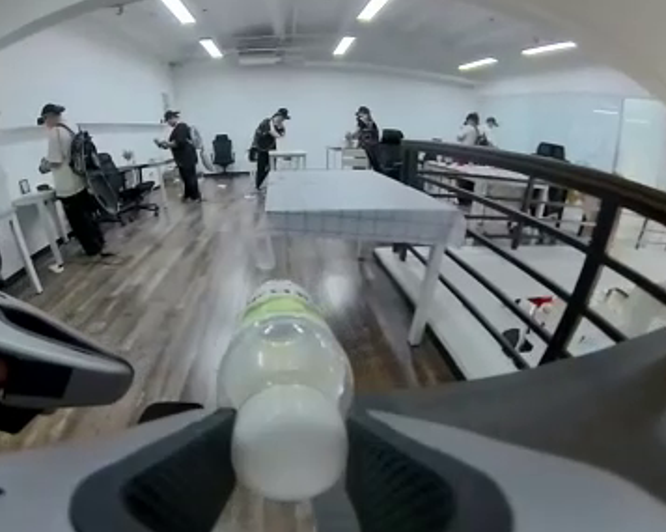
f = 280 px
Query: Estimate how far from the lens the bottle at pixel [284, 359] is.
Result: 0.10 m.
Query: How far off is pixel [235, 292] from whoever took this picture?
Result: 1.87 m.
Query: Could you estimate how far pixel [163, 338] is from the camera?
Result: 1.38 m.
Query: Tell me the distance between the camera and pixel [342, 299].
Result: 1.87 m.
Query: Camera-wise, pixel [288, 200] or pixel [34, 234], which is closer?
Result: Pixel [288, 200].
Query: how far is pixel [342, 299] from the bottle at pixel [284, 359] in real life
Result: 1.78 m.
Query: What's the camera's distance to pixel [202, 98]?
Result: 5.39 m.
